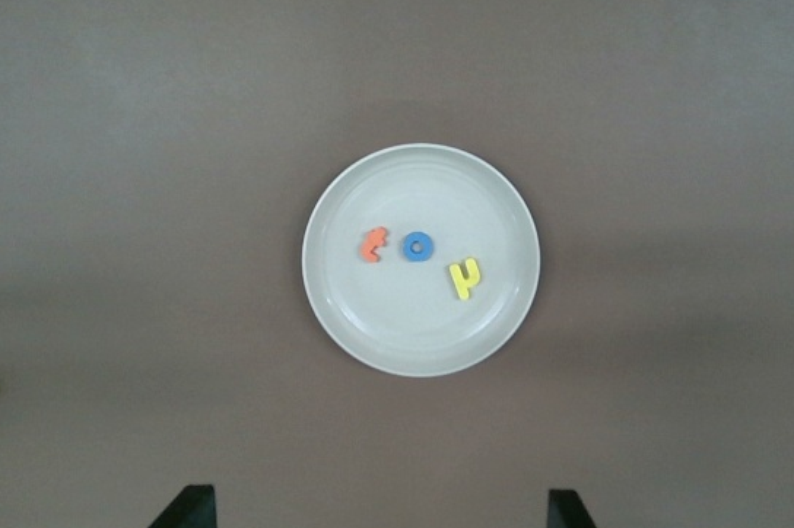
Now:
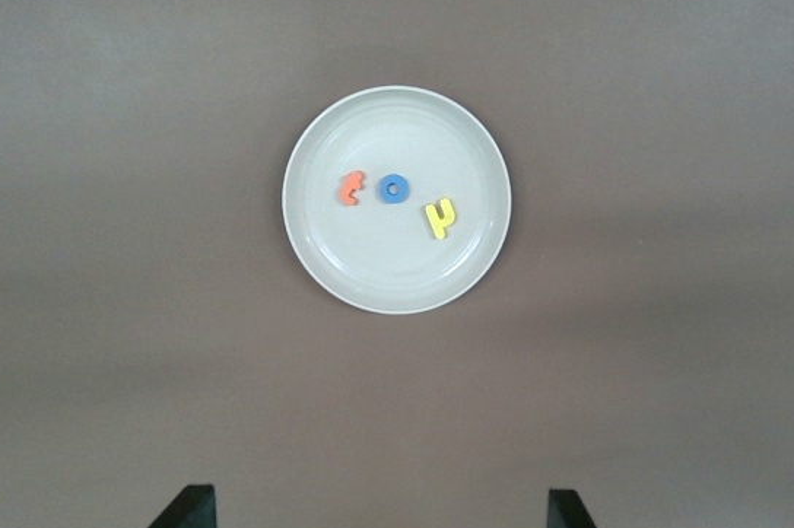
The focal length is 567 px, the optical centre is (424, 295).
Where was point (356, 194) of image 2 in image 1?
[379, 251]
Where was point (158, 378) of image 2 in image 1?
[164, 431]
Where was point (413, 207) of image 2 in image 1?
[437, 266]
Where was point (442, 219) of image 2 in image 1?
[467, 279]
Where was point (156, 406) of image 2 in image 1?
[161, 460]
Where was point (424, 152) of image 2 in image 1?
[450, 210]
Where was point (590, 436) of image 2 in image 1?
[614, 510]
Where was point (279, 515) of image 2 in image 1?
out of view
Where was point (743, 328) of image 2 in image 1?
[781, 402]
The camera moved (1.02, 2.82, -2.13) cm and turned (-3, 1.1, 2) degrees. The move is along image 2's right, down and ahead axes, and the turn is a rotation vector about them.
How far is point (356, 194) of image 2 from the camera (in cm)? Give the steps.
In image 1: (379, 251)
Lens distortion: small
With the camera's turn undone = (379, 251) rotated by (3, -1.1, -2) degrees = (366, 223)
Disparity in y = 223 − 194 = 29 px
Pixels from centre = 223 − 295 = -72 px
Depth = (focal length × move down − pixels from centre × move ahead) / disparity = (567 × 2.82 − (-72) × (-2.13)) / 29 = (1598.94 − 153.36) / 29 = 1445.58 / 29 = 49.8 cm
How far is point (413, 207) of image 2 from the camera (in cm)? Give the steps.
In image 1: (437, 266)
Lens distortion: small
With the camera's turn undone = (437, 266) rotated by (3, -1.1, -2) degrees = (425, 236)
Disparity in y = 236 − 207 = 29 px
Pixels from centre = 236 − 295 = -59 px
Depth = (focal length × move down − pixels from centre × move ahead) / disparity = (567 × 2.82 − (-59) × (-2.13)) / 29 = (1598.94 − 125.67) / 29 = 1473.27 / 29 = 50.8 cm
